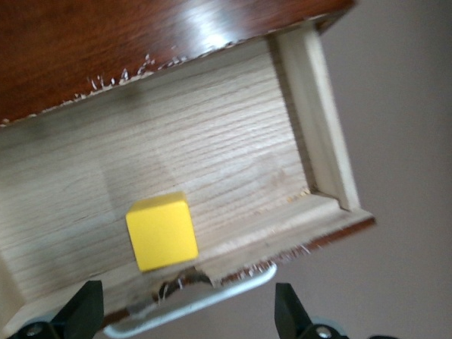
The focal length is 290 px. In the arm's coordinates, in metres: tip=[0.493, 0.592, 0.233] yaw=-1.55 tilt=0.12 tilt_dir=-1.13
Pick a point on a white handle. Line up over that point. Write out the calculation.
White handle: at (129, 328)
Spot straight below the gripper: (186, 253)
Offset right in the picture ~ -0.051 m
Offset up in the picture ~ -0.073 m
Picture right, in the arm's axes = (cos(yaw), sin(yaw)) = (cos(-1.55), sin(-1.55)) = (0.021, -1.000)
Picture up, in the arm's axes = (-sin(yaw), cos(yaw)) = (1.000, 0.021)
Move = offset right * picture right + offset up * picture up = -0.051 * (0.021, -1.000) + (-0.073) * (1.000, 0.021) = (-0.074, 0.049) m
New position = tip + move = (0.493, 0.592) + (-0.074, 0.049) = (0.419, 0.641) m
Length of the move = sqrt((-0.074)**2 + 0.049**2) = 0.089 m
Lined up before the move (within 0.02 m)? 0.089 >= 0.02, so no
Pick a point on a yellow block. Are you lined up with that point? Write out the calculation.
Yellow block: at (159, 223)
Spot straight below the gripper: (186, 253)
Offset right in the picture ~ -0.020 m
Offset up in the picture ~ 0.024 m
Picture right, in the arm's axes = (cos(yaw), sin(yaw)) = (cos(-1.55), sin(-1.55)) = (0.021, -1.000)
Picture up, in the arm's axes = (-sin(yaw), cos(yaw)) = (1.000, 0.021)
Move = offset right * picture right + offset up * picture up = -0.020 * (0.021, -1.000) + 0.024 * (1.000, 0.021) = (0.024, 0.021) m
New position = tip + move = (0.493, 0.592) + (0.024, 0.021) = (0.517, 0.613) m
Length of the move = sqrt(0.024**2 + 0.021**2) = 0.032 m
Lined up (within 0.02 m)? 0.032 >= 0.02, so no
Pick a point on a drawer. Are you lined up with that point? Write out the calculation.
Drawer: at (233, 128)
Spot straight below the gripper: (186, 253)
Offset right in the picture ~ 0.048 m
Offset up in the picture ~ 0.103 m
Picture right, in the arm's axes = (cos(yaw), sin(yaw)) = (cos(-1.55), sin(-1.55)) = (0.021, -1.000)
Picture up, in the arm's axes = (-sin(yaw), cos(yaw)) = (1.000, 0.021)
Move = offset right * picture right + offset up * picture up = 0.048 * (0.021, -1.000) + 0.103 * (1.000, 0.021) = (0.104, -0.046) m
New position = tip + move = (0.493, 0.592) + (0.104, -0.046) = (0.597, 0.546) m
Length of the move = sqrt(0.104**2 + (-0.046)**2) = 0.114 m
Lined up (within 0.02 m)? 0.114 >= 0.02, so no
